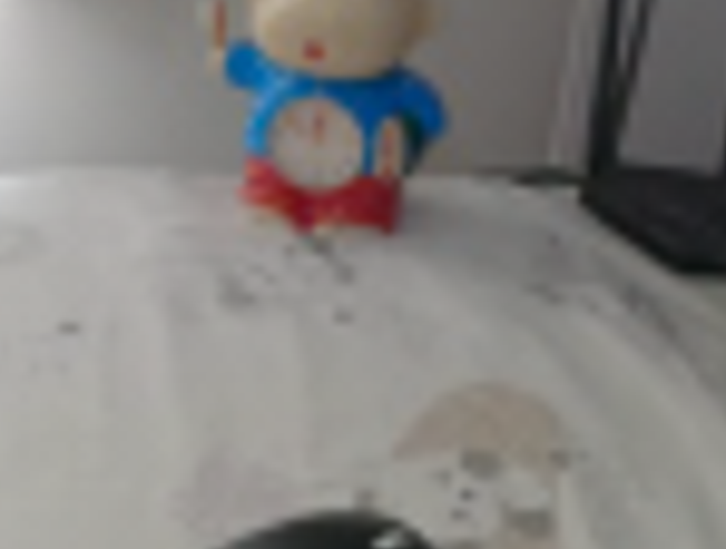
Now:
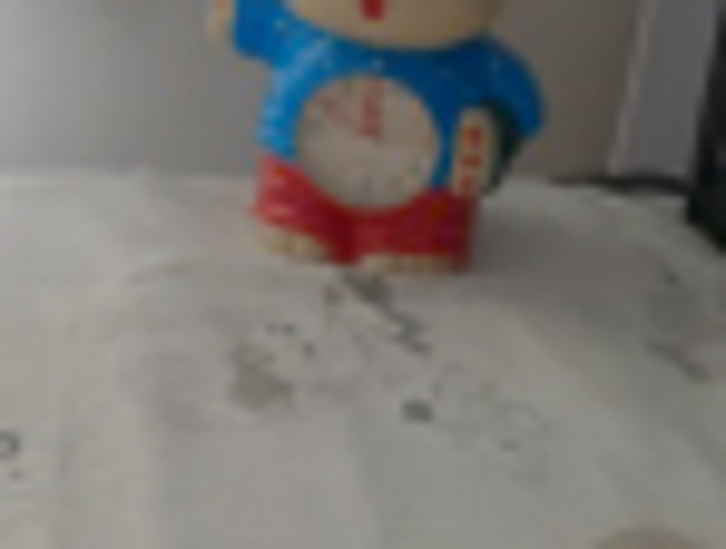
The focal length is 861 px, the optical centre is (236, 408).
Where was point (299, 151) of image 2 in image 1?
[270, 152]
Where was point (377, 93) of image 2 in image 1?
[322, 110]
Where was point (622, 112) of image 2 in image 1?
[555, 124]
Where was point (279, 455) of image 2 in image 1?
[247, 336]
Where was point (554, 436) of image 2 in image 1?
[435, 332]
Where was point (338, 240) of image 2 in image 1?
[298, 213]
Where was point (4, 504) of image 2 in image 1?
[71, 358]
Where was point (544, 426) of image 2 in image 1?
[429, 326]
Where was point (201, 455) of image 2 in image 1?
[197, 335]
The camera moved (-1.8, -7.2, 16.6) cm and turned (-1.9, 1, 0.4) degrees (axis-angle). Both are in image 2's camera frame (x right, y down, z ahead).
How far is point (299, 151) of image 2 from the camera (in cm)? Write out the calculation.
Match in image 1: (270, 152)
Lens distortion: too large to triangulate
Depth by eye ~ 38.7 cm
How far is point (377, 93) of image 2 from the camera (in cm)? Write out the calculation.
Match in image 1: (322, 110)
Lens distortion: too large to triangulate
Depth by eye ~ 35.6 cm
